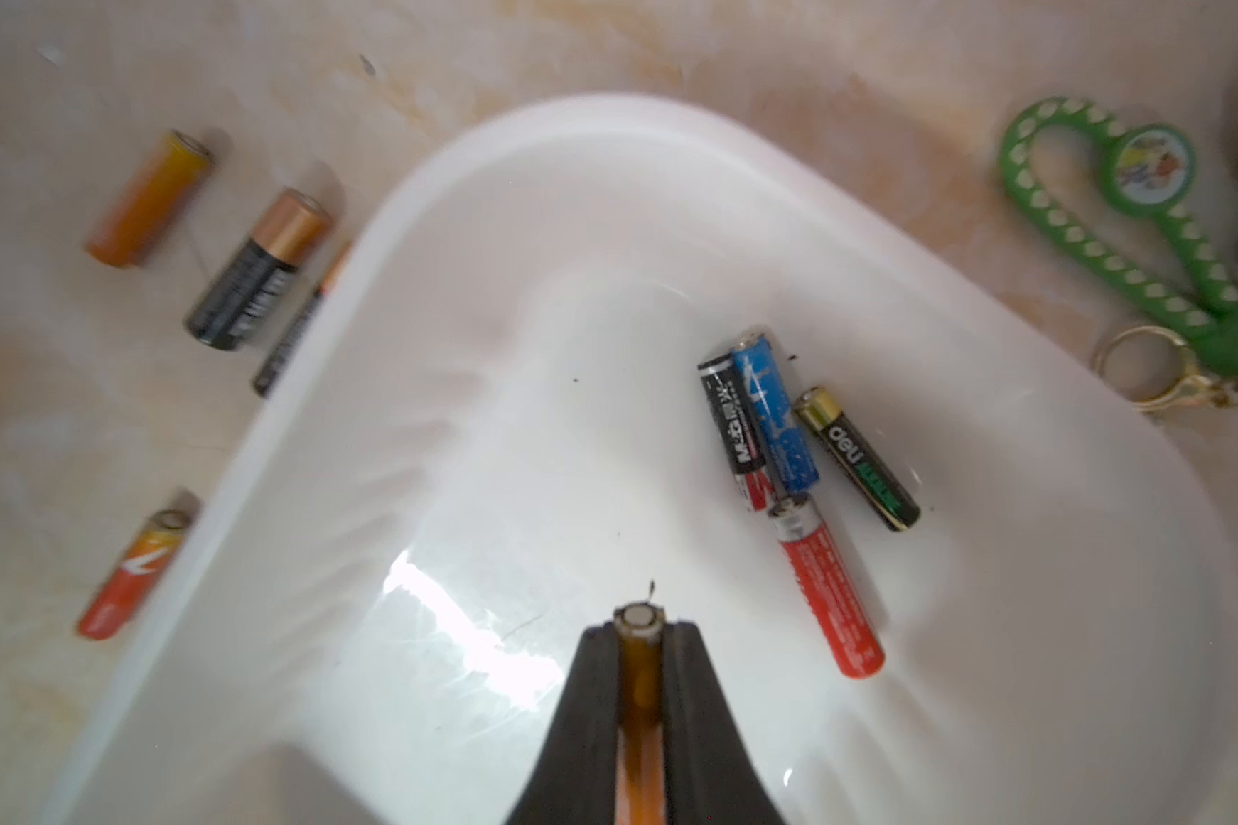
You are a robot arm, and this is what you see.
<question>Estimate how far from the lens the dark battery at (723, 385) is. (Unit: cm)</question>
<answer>Approx. 12.9 centimetres</answer>
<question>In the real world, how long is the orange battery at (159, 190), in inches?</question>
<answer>Approx. 1.8 inches</answer>
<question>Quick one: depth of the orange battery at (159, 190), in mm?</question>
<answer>Approx. 145 millimetres</answer>
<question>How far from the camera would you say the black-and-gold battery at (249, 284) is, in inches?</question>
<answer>Approx. 5.5 inches</answer>
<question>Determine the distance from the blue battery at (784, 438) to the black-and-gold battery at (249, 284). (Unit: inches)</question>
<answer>Approx. 6.3 inches</answer>
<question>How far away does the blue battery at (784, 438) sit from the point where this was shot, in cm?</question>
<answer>Approx. 12.9 centimetres</answer>
